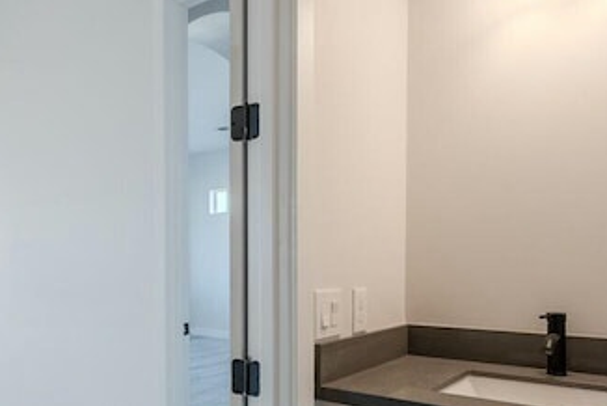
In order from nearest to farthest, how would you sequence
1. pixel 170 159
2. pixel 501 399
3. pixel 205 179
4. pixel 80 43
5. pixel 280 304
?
pixel 280 304, pixel 501 399, pixel 170 159, pixel 80 43, pixel 205 179

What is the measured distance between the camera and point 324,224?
4.51 ft

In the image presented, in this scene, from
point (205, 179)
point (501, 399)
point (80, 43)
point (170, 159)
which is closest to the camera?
point (501, 399)

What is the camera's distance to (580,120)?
159 cm

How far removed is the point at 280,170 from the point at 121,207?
1.33 m

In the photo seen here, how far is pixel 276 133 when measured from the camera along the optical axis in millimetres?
1260

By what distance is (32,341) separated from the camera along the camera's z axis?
8.78ft

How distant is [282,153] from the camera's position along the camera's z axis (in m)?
1.26

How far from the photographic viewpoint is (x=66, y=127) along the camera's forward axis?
2.62 meters

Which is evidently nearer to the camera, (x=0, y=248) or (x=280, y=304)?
(x=280, y=304)

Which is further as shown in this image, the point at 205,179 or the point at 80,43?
the point at 205,179

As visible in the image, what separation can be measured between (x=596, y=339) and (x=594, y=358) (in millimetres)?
55

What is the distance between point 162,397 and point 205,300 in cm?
620

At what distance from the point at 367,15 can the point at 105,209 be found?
147cm

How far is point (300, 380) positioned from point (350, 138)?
714mm

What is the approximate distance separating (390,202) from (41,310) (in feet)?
6.53

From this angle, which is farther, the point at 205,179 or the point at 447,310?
the point at 205,179

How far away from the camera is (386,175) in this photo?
5.71 ft

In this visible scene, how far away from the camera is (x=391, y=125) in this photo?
179 centimetres

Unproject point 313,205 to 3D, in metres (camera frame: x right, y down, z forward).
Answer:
(0.02, 0.01, 1.31)

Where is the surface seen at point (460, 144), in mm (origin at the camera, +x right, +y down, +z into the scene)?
(529, -188, 1783)

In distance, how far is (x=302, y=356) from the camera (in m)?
1.23

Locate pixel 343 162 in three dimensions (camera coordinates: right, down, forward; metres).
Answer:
(0.11, -0.11, 1.49)
